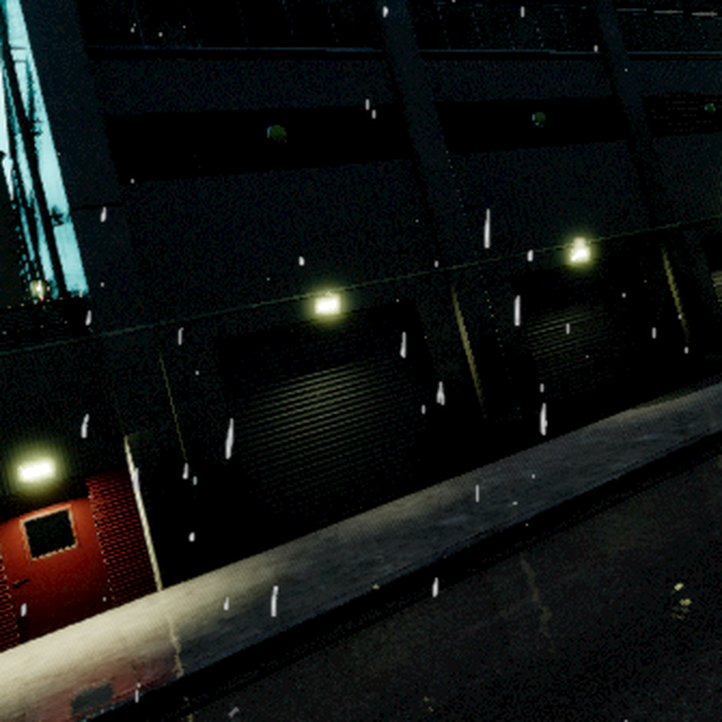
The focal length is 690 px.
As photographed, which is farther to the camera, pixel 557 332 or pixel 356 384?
pixel 557 332

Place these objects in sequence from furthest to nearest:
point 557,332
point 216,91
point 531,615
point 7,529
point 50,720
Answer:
point 557,332 > point 216,91 > point 7,529 > point 50,720 > point 531,615

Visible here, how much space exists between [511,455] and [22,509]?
10328mm

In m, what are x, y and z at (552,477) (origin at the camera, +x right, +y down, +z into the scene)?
(3.79, 2.21, 13.21)

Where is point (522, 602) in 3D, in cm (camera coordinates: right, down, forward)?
(199, 286, 833)

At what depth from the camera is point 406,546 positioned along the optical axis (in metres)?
11.5

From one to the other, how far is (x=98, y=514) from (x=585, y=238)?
14164mm

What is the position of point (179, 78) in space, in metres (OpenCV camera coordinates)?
(-3.85, -6.23, 15.25)

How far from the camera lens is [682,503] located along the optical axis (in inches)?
397

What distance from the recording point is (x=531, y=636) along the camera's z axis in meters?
7.34

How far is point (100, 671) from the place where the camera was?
32.8ft

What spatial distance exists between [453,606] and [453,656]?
4.67 ft

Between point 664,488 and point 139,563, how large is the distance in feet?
31.6

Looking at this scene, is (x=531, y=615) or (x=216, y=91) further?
(x=216, y=91)

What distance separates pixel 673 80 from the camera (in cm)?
2184

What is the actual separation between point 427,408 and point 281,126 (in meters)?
7.55

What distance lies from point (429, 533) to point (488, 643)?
432 cm

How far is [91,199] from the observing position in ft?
46.1

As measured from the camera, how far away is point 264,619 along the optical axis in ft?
32.7

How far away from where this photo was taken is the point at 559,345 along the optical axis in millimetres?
18826

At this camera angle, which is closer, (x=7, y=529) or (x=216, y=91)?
(x=7, y=529)

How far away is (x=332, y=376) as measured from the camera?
16136 millimetres

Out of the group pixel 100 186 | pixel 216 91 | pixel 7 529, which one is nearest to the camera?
pixel 7 529
